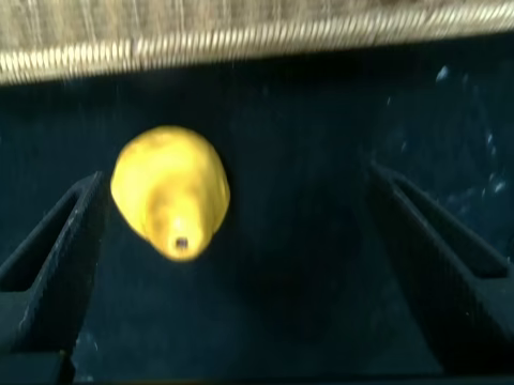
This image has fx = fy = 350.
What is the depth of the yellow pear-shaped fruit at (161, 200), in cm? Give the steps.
Real size ≈ 6.3 cm
Opposite edges: (136, 231), (209, 144)
Apparent size = √((209 - 136)² + (231 - 144)²) = 114 px
Distance = focal length × real size / apparent size = 350 × 6.3 / 114 = 19.3 cm
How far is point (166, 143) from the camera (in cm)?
18.8
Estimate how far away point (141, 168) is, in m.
0.184
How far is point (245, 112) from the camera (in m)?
0.228
